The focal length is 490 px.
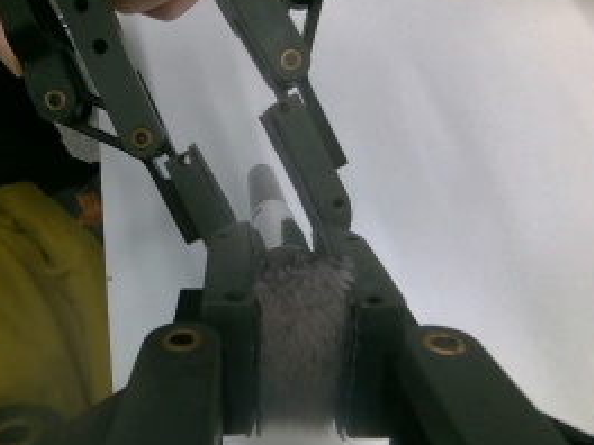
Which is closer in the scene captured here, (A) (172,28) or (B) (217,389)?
(B) (217,389)

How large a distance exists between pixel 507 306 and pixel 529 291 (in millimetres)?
11

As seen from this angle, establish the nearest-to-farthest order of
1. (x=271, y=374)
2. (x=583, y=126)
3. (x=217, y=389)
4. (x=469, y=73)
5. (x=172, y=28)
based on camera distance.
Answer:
1. (x=217, y=389)
2. (x=271, y=374)
3. (x=583, y=126)
4. (x=469, y=73)
5. (x=172, y=28)

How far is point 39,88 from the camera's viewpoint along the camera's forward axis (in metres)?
0.116

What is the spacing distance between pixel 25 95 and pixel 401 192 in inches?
15.12

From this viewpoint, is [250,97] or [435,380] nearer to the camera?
[435,380]

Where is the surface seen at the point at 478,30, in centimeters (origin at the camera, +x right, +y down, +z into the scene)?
(9.0, -9.7, 25.9)

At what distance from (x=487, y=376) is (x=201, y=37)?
274 mm

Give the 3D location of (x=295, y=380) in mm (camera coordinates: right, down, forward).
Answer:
(0, 27, 83)

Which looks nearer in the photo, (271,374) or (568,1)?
(271,374)

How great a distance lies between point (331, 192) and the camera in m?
0.127

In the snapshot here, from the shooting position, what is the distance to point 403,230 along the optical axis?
0.227 m

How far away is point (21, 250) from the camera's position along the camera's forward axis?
336 millimetres

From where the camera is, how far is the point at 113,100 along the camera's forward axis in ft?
0.393

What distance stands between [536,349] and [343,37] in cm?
18.1

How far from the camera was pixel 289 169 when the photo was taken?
0.130 metres

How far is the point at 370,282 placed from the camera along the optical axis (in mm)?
86

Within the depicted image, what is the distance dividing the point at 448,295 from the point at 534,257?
3.8 centimetres

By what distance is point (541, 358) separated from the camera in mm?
199

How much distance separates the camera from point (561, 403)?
19.2cm

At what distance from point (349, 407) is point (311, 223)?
0.057m

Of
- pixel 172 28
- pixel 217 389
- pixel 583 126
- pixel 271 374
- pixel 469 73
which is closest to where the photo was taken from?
pixel 217 389

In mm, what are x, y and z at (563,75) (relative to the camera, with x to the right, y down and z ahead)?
(122, -68, 242)
